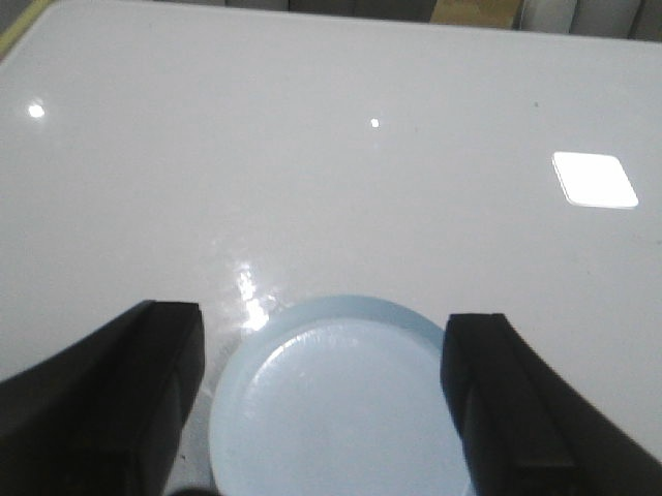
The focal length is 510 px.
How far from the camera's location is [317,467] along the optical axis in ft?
1.06

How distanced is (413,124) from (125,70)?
33.7cm

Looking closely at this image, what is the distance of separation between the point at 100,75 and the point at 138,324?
56.2cm

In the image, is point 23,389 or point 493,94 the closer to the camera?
point 23,389

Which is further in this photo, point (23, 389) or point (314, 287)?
point (314, 287)

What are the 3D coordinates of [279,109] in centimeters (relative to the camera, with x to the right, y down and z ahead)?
(-5.8, -13.0, 56.8)

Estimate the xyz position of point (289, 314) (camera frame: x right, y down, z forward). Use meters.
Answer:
(-0.033, 0.069, 0.391)

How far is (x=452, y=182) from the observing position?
0.51 metres

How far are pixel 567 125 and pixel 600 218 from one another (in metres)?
0.15

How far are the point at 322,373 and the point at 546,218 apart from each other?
0.27m

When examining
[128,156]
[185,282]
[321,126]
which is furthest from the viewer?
[321,126]

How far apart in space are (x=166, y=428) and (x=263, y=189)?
406 mm

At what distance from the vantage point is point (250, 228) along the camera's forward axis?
44.9 centimetres

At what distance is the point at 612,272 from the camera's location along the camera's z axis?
451mm

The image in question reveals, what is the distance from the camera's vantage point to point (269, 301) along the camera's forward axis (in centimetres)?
40.1

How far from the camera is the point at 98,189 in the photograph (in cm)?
46.5

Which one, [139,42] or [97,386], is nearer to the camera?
[97,386]

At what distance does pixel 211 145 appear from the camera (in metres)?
0.52

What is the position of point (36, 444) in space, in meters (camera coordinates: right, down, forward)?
(-0.040, 0.029, 0.068)

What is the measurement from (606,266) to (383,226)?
20.1 cm

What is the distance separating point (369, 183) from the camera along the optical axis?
50.1 cm

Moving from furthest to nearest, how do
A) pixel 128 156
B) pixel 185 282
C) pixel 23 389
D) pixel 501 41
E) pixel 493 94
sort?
pixel 501 41 > pixel 493 94 > pixel 128 156 > pixel 185 282 > pixel 23 389

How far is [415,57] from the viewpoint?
0.66 metres
